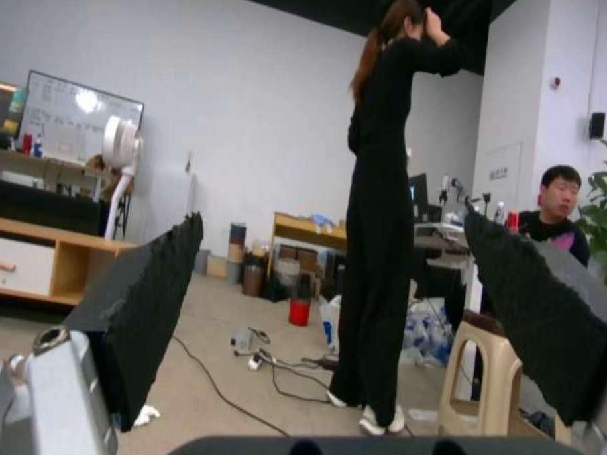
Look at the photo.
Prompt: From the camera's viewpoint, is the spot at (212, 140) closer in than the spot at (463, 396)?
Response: no

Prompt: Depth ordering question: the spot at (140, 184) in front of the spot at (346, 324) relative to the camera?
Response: no

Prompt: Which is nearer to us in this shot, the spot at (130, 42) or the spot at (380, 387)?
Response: The nearer one is the spot at (380, 387).

